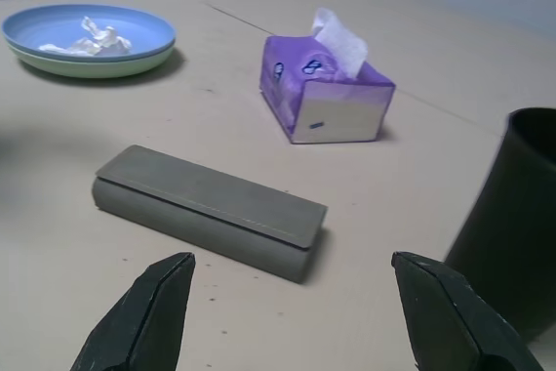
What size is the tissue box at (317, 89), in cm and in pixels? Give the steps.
Physical size ≈ 13.9 cm
Endpoints: (261, 89), (394, 89)
Apparent size = 394 − 261 = 133 px
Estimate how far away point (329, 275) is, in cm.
24.8
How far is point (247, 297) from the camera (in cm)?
22.7
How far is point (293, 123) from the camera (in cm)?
35.5
